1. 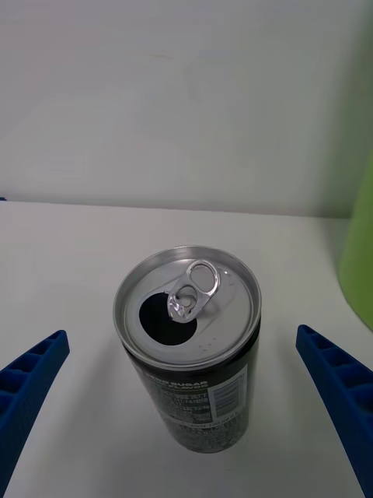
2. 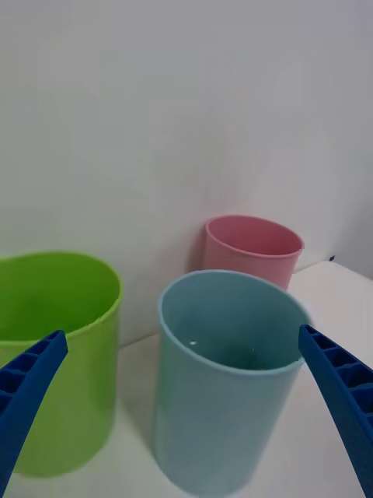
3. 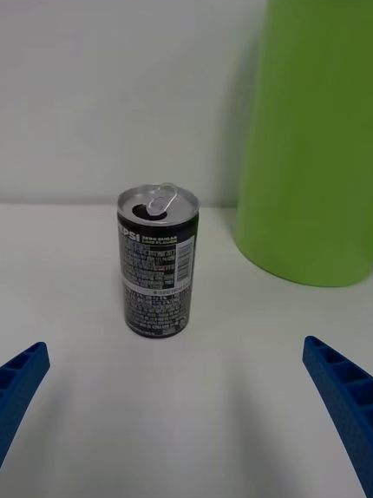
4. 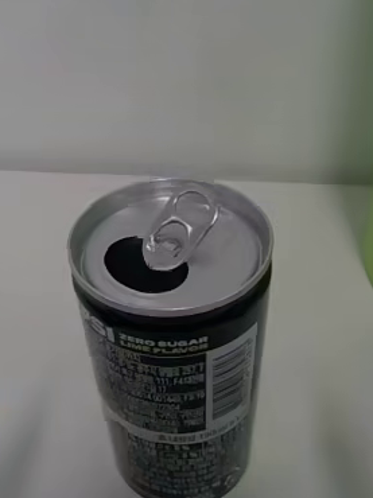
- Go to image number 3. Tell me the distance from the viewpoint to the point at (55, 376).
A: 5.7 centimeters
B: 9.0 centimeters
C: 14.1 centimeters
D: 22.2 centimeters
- D
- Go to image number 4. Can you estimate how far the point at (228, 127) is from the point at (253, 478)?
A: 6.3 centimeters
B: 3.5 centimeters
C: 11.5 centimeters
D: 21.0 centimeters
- D
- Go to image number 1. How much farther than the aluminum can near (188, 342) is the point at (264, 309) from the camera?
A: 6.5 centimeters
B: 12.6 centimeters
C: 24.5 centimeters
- B
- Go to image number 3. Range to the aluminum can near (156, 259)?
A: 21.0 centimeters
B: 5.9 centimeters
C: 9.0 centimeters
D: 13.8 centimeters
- A
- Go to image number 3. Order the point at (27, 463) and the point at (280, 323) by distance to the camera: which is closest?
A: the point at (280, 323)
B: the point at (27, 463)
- B
